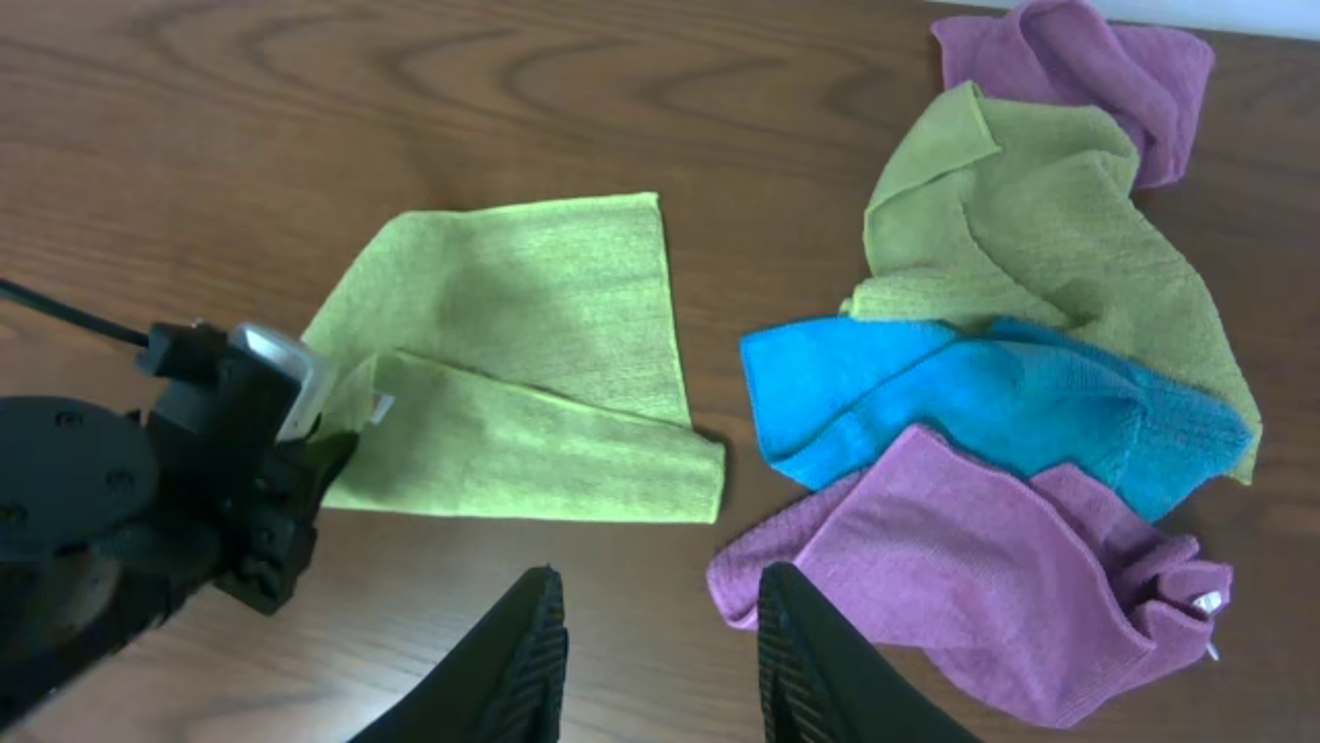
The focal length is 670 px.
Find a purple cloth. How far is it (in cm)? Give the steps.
Location: (1042, 54)
Edge pixels: (939, 41), (1197, 120)
Span in pixels = √((1197 - 939)² + (120 - 41)²) = 270 px
Physical span ≈ 17.0 cm
Depth = focal length × physical span / span in pixels = 670 × 17.0 / 270 = 42.2 cm
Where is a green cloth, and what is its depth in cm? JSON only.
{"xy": [1011, 234], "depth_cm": 39.7}
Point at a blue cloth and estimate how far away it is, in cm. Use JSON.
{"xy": [1038, 401], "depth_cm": 37.5}
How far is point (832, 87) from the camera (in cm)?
47.9
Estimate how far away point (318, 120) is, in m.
0.487
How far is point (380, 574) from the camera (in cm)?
41.4
